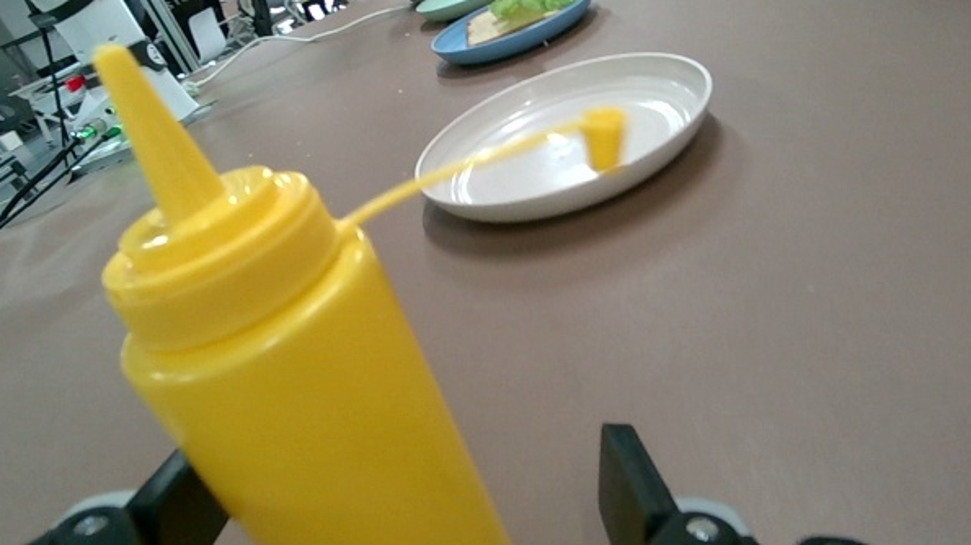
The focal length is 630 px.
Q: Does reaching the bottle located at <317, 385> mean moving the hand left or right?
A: My answer: left.
